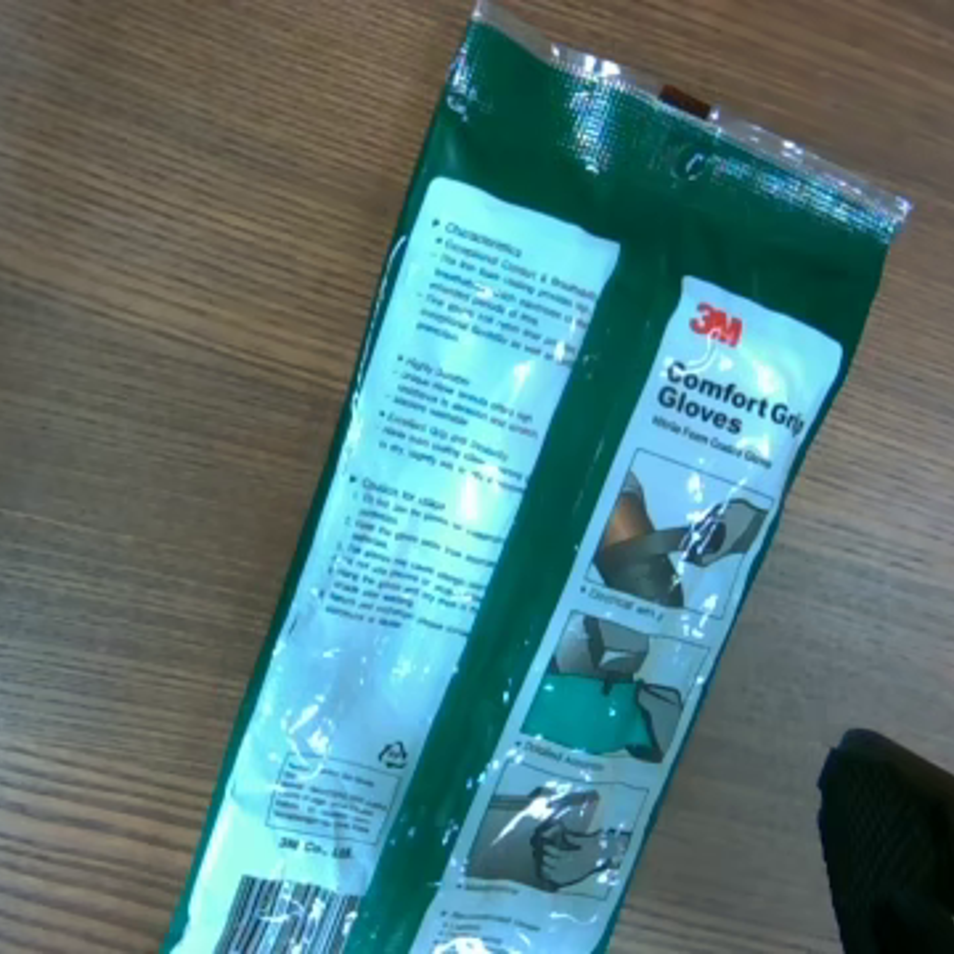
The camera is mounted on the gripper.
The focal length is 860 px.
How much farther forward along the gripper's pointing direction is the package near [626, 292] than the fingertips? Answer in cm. 15.2
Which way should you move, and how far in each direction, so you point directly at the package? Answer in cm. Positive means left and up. -6.4, 1.8
